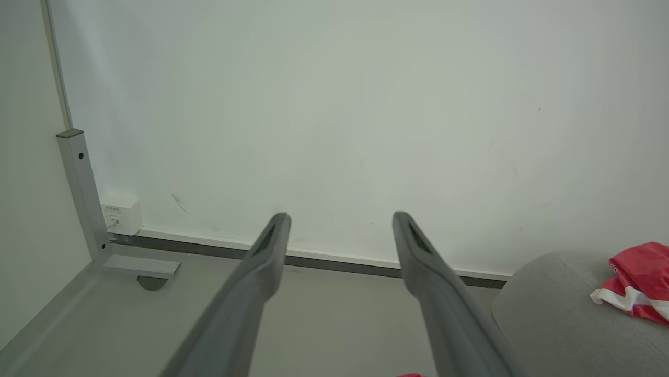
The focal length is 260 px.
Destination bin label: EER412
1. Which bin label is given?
EER412
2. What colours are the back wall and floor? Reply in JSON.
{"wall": "white", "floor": "grey"}
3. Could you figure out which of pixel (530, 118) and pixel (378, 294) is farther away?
Pixel (378, 294)
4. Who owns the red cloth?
Can't tell from the photo.
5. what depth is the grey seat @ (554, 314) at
Roughly 0.486 m
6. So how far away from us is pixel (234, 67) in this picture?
Roughly 0.531 m
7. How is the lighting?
The lighting is soft and somewhat dim, with no harsh shadows.
